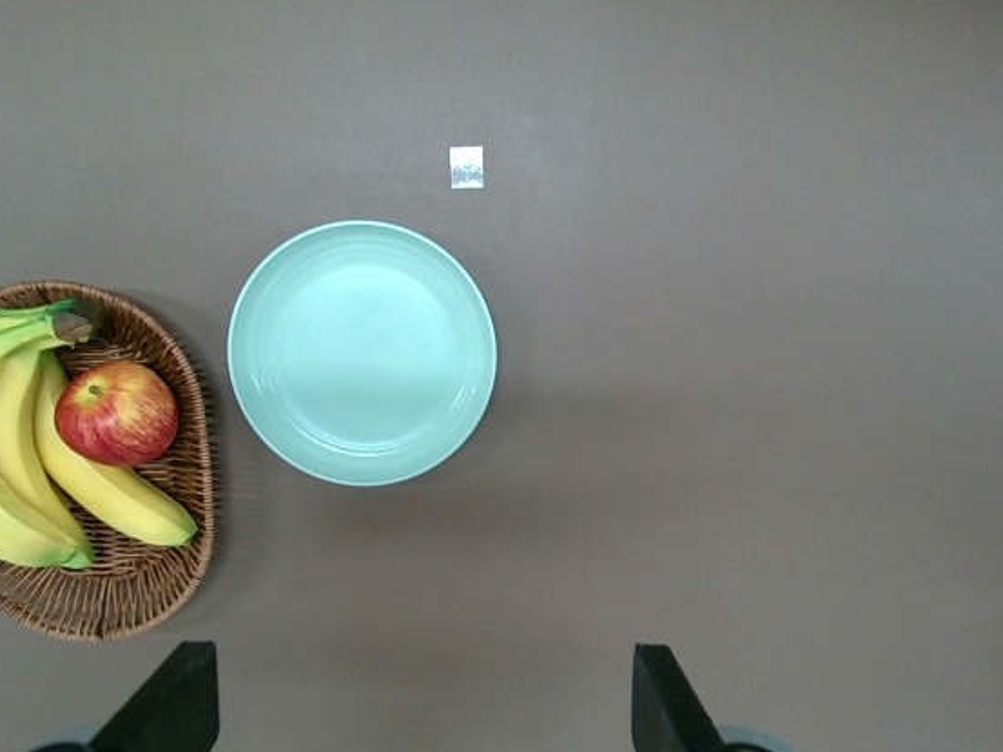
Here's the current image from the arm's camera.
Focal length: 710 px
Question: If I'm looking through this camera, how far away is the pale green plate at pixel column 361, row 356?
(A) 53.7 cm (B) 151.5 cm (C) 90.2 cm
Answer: A

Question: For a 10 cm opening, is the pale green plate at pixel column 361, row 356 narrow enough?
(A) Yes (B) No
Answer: B

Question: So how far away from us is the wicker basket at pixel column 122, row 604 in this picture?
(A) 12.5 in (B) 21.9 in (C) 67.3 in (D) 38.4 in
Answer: B

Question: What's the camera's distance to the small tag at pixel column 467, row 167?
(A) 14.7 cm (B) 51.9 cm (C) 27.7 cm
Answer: B

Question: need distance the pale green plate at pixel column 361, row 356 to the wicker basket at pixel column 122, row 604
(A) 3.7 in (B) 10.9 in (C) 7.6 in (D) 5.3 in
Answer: B

